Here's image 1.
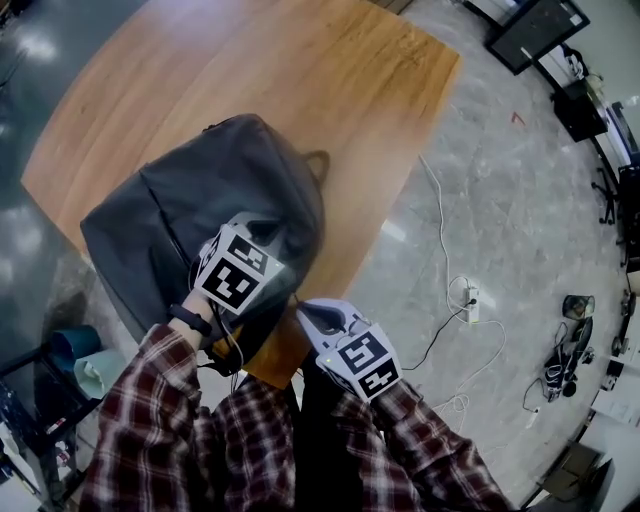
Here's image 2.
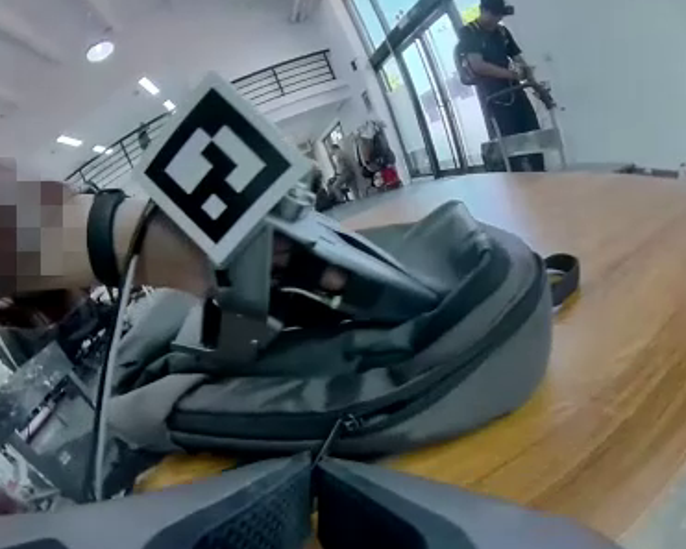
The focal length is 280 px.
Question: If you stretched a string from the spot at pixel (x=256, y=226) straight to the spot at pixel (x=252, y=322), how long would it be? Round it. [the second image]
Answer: 6 cm

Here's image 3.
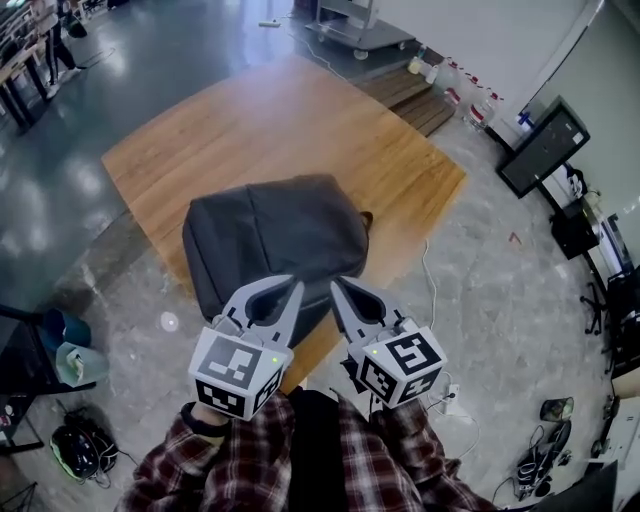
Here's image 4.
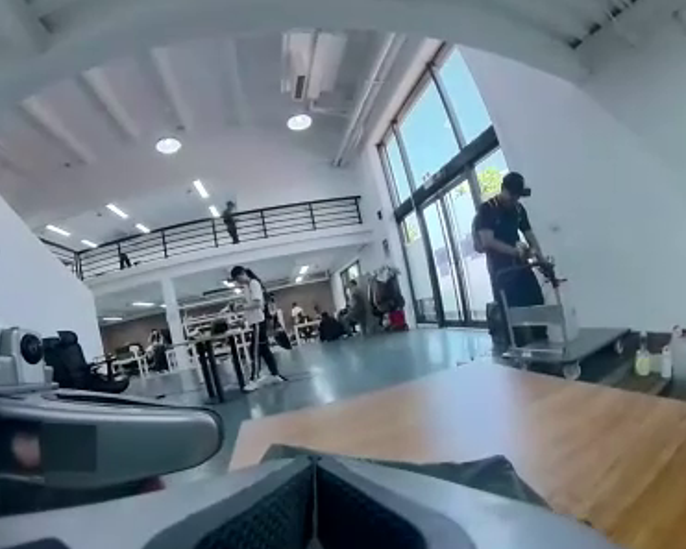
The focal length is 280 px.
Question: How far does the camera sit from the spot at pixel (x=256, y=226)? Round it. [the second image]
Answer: 12 cm

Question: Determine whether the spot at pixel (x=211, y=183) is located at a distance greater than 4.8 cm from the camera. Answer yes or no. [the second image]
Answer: Yes

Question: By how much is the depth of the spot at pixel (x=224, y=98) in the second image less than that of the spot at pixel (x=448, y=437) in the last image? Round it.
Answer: 45 cm

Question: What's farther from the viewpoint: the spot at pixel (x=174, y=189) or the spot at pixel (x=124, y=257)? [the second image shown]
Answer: The spot at pixel (x=124, y=257)

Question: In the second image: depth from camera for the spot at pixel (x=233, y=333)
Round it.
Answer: 15 cm

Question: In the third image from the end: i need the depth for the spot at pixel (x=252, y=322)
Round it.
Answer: 15 cm

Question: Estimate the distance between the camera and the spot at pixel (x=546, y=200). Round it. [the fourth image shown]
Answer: 264 cm

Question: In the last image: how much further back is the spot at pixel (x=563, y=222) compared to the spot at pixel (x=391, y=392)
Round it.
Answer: 157 cm

